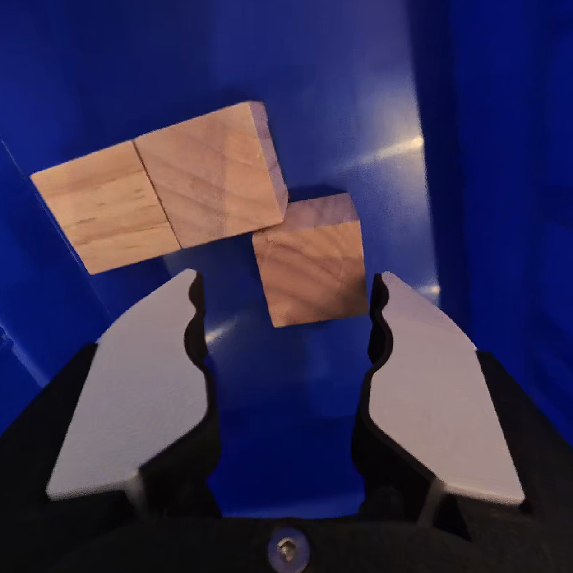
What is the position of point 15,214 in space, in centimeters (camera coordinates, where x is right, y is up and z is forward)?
(-11.3, 3.0, 15.5)

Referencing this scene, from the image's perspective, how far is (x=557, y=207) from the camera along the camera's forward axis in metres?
0.101

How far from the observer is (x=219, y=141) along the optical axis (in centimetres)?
11.6

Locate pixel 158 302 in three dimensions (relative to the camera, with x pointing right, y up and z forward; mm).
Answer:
(-37, -5, 106)

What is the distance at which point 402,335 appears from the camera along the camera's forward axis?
9.5cm

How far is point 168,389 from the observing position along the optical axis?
0.078 meters

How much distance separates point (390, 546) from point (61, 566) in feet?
0.143

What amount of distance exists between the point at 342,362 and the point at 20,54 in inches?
7.68

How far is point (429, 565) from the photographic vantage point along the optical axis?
47 millimetres

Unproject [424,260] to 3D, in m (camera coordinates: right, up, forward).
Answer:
(0.066, 0.012, 0.170)

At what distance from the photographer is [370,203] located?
160mm

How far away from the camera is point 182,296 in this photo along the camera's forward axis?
0.358ft

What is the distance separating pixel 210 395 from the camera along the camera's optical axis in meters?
0.077

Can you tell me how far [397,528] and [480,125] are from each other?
13.1cm

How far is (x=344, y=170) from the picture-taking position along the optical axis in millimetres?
155
